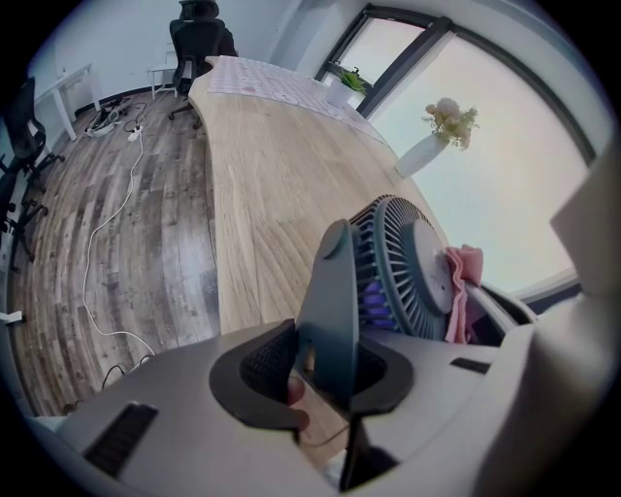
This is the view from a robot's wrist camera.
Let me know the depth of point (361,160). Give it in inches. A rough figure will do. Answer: 12
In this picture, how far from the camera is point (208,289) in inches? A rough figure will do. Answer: 28
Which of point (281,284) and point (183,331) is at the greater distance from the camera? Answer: point (183,331)
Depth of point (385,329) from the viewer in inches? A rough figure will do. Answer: 3
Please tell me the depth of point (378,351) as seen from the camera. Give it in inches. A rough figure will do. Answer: 2
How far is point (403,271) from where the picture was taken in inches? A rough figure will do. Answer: 3
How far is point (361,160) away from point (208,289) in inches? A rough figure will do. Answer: 36
